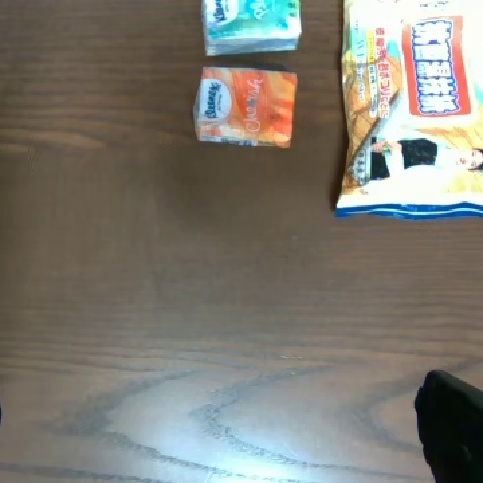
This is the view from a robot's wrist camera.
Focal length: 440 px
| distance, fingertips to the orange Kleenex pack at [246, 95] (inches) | 11 |
